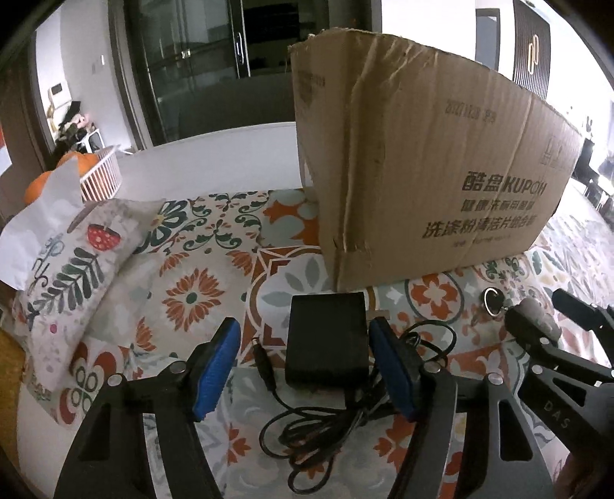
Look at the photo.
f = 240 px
**Which object lies further away from the lens, the point at (322, 377) or the tall cardboard box at (421, 153)?**
point at (322, 377)

**Depth estimate for the black power adapter at (327, 337), please. Measure in cm. Just the number.**
11.5

**What's the distance to the point at (447, 326) from the camera position (cm)? Just the number.**
13.9

**Depth reading at the point at (132, 236) (cm)? Just the number.**
19.4

**Which is further into the scene, the point at (298, 419) or the point at (322, 283)?**
point at (322, 283)

**Find the depth of the point at (437, 299). Measure in cm. Just the number.**
15.4

**Is the point at (154, 161) less than 20 centimeters from the camera?**
no

